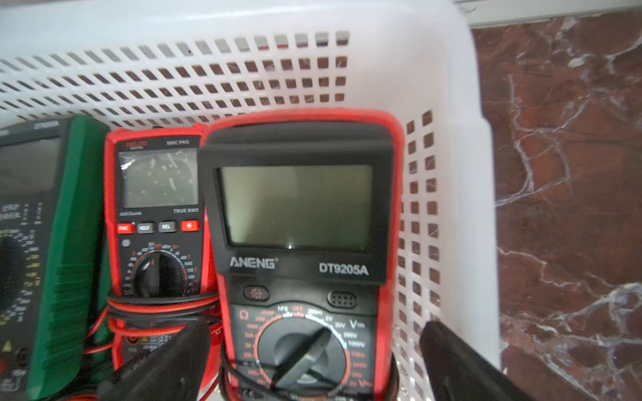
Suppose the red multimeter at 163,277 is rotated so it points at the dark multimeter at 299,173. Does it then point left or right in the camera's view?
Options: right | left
right
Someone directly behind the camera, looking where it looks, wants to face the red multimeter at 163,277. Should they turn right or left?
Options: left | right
left
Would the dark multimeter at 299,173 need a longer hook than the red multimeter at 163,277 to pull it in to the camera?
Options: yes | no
no
